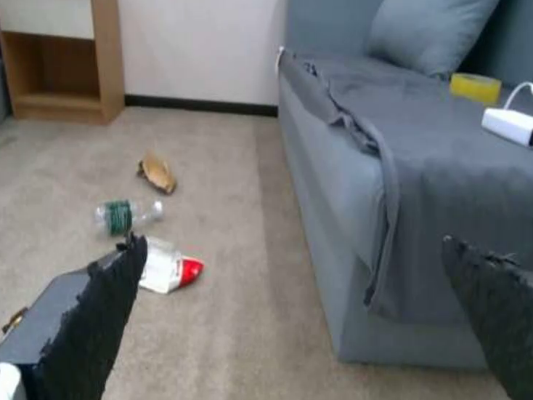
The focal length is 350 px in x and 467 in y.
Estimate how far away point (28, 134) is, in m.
1.446
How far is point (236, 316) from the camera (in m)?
0.736
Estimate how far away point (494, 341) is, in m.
0.100
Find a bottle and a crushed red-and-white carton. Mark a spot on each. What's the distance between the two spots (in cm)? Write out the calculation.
Bottle: at (116, 217), depth: about 89.8 cm
Crushed red-and-white carton: at (169, 271), depth: about 77.6 cm
Gap in the image plane: about 19.5 cm
Depth gap = 89.8 - 77.6 = 12.2 cm
Distance = sqrt(gap in the image plane^2 + depth gap^2) = sqrt(19.5^2 + 12.2^2) = 23.0 cm
